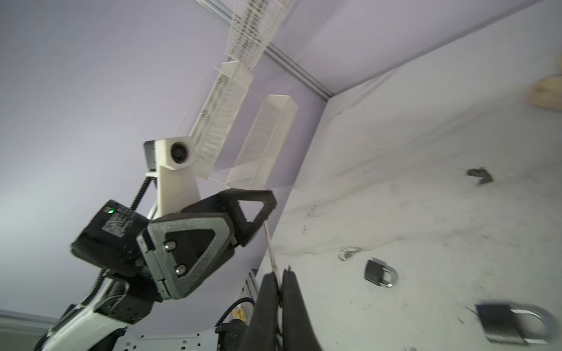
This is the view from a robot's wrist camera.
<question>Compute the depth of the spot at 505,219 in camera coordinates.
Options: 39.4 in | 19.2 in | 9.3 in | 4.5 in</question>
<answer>9.3 in</answer>
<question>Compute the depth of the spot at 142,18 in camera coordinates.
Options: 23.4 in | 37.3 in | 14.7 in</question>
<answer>23.4 in</answer>
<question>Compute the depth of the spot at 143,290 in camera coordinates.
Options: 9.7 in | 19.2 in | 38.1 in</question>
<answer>9.7 in</answer>
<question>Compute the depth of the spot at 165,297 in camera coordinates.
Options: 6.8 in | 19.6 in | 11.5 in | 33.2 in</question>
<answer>6.8 in</answer>
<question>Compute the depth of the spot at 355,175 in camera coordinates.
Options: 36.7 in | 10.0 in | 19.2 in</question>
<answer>19.2 in</answer>
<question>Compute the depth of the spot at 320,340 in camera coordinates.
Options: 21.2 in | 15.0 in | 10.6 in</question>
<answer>15.0 in</answer>
